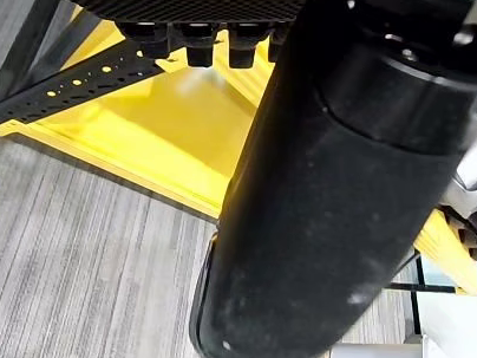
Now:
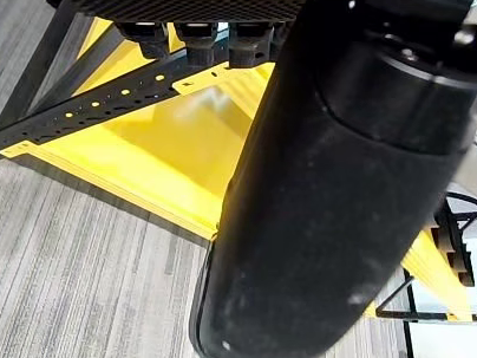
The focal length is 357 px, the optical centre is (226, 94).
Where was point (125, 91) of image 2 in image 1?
[107, 68]
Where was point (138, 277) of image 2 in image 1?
[142, 251]
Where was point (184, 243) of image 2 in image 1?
[189, 218]
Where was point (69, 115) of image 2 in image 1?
[55, 94]
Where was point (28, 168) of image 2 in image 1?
[25, 146]
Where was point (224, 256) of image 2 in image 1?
on the gripper
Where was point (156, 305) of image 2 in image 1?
[161, 278]
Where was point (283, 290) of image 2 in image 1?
on the gripper
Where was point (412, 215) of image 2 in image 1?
on the gripper
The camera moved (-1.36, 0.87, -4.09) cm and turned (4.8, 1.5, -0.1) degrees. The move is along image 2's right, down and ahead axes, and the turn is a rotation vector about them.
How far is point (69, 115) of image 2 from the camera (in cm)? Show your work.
In image 1: (55, 94)
Lens distortion: small
Corrected for the turn = (55, 94) rotated by (-4.8, -1.5, 0.1) degrees = (43, 124)
Parallax in x = 43 - 69 = -26 px
Pixels from centre = 43 - 226 = -183 px
Depth = (focal length · move right - pixels from centre · move ahead) / parallax = (357 · (-1.36) - (-183) · (-4.09)) / (-26) = (-485.52 - 748.47) / (-26) = -1233.99 / (-26) = 47.5 cm
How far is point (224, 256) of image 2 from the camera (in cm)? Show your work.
In image 1: it moves with the camera, so can't triangulate
Estimated depth ≈ 9.0 cm
